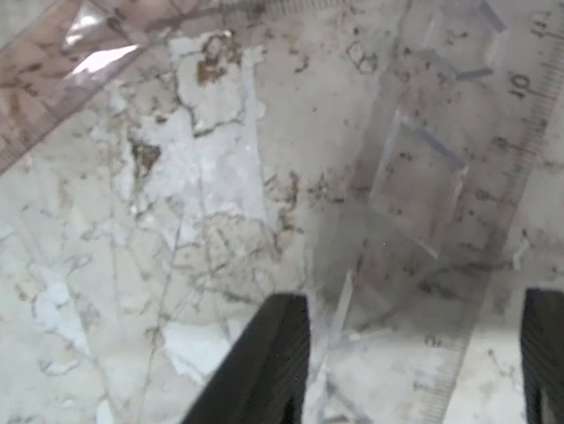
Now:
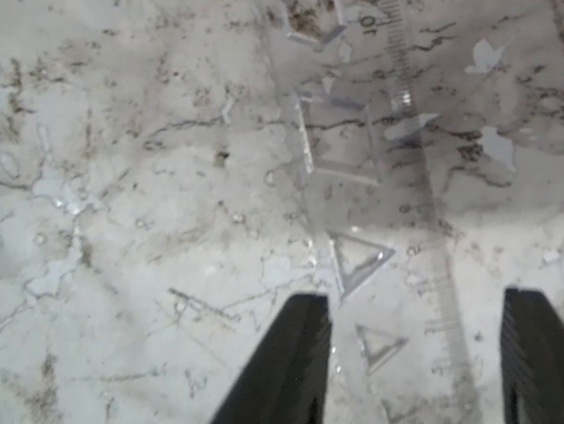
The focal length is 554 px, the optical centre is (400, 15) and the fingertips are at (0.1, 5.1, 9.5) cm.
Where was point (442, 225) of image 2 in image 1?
out of view
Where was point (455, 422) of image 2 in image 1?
out of view
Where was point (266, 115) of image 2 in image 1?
[562, 265]
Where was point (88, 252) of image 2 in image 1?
[332, 389]
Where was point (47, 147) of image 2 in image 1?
[310, 271]
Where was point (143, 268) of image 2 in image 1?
[390, 414]
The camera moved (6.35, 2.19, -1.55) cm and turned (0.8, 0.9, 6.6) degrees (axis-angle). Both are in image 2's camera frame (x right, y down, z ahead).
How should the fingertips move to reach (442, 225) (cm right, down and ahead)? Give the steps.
Same point in image 1: out of view, so can't triangulate
Depth: about 12.7 cm
Right of the camera: about 1.0 cm
Down from the camera: about 4.5 cm
From the fingertips = (right, down, depth) - fingertips = (1.0, 4.5, 12.7) - (0.1, 5.1, 9.5) = (0.9, -0.6, 3.2) cm
Would closing now pinch that exact spot? no
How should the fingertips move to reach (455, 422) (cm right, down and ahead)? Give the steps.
Same point in image 1: out of view, so can't triangulate
Depth: about 13.7 cm
Right of the camera: about 1.3 cm
Down from the camera: about 9.4 cm
From the fingertips = (right, down, depth) - fingertips = (1.3, 9.4, 13.7) - (0.1, 5.1, 9.5) = (1.2, 4.3, 4.2) cm
Would closing now pinch that exact spot? no
